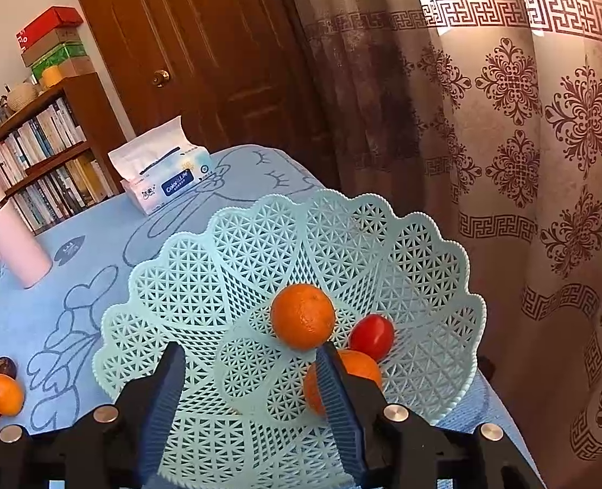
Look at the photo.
In camera coordinates, the tomato at pixel x=372, y=337 has a depth of 6.8 inches.
As far as I can tell, the orange fruit at pixel x=302, y=316 is 7.1 inches from the camera.
The orange fruit at pixel x=302, y=316 lies at a distance from the point at x=494, y=162 of about 20.2 inches.
